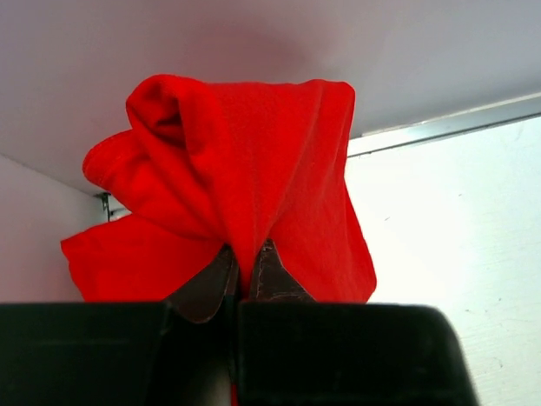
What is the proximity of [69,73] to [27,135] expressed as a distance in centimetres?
9.7

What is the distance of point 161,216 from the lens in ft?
0.447

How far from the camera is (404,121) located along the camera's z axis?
0.435m

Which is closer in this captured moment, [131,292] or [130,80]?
[130,80]

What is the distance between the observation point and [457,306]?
372 mm

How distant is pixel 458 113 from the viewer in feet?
1.439

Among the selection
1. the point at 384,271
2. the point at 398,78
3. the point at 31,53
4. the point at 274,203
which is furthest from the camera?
the point at 384,271

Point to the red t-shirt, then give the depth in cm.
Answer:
[246,152], 12.2 cm

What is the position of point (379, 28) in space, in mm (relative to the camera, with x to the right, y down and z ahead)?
(84, -135, 265)

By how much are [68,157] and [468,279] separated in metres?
0.451

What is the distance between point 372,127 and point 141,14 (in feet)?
1.011

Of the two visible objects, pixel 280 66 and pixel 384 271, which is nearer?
pixel 280 66

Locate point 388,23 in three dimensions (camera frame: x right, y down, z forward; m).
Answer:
(0.090, -0.137, 0.262)

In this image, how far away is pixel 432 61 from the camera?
1.062ft

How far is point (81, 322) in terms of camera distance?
34mm

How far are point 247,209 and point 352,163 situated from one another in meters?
0.338

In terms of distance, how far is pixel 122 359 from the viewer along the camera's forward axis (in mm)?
32

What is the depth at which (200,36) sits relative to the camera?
0.235 metres
